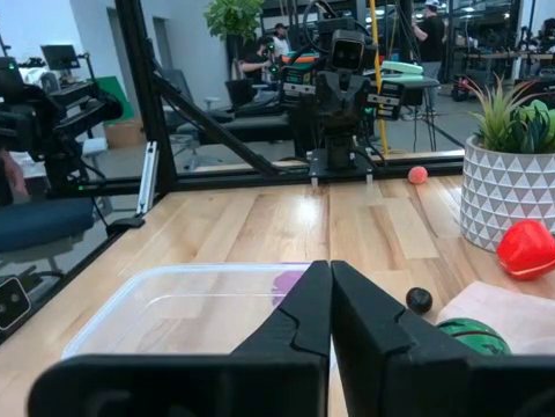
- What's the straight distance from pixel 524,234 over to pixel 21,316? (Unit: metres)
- Measured in 3D, the distance from pixel 524,234 to pixel 21,316 is 0.545 metres.
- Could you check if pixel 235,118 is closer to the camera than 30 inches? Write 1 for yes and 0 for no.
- 0
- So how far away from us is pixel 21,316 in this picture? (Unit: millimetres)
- From the viewpoint of this photo, pixel 21,316 is 418 millimetres away.
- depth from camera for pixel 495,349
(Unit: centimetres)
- Pixel 495,349 has a depth from the camera of 23.2 centimetres.
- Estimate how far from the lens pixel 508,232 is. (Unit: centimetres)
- The range from the camera to pixel 508,232 is 40.4 centimetres.
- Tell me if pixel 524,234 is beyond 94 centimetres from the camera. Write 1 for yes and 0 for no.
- 0
